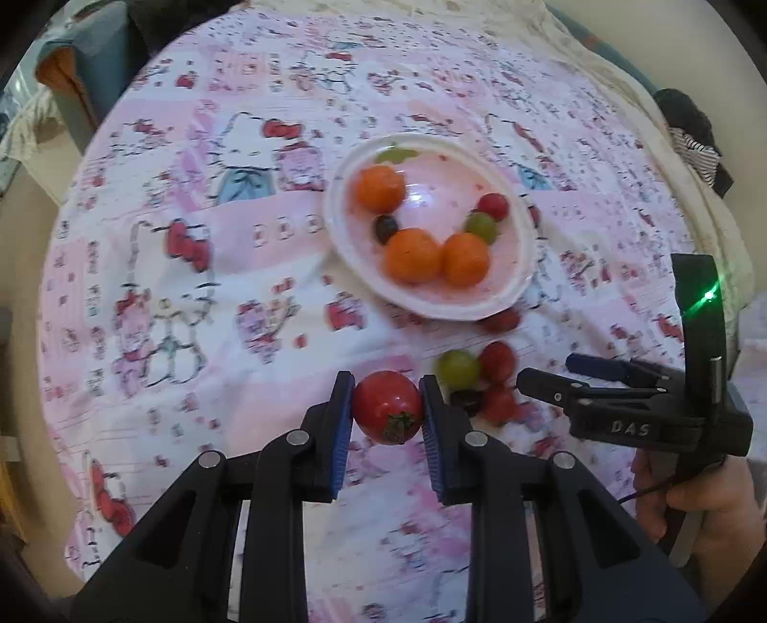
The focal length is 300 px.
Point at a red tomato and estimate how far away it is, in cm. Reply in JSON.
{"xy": [387, 411], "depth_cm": 9.9}
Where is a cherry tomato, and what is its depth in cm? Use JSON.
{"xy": [496, 360], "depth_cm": 20.8}
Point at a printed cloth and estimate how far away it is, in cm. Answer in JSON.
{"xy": [201, 308], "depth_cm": 18.7}
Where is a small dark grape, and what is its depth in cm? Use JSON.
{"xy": [384, 228], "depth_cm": 23.7}
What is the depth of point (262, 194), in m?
0.22
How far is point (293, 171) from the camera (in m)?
0.23
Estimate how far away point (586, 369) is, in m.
0.21
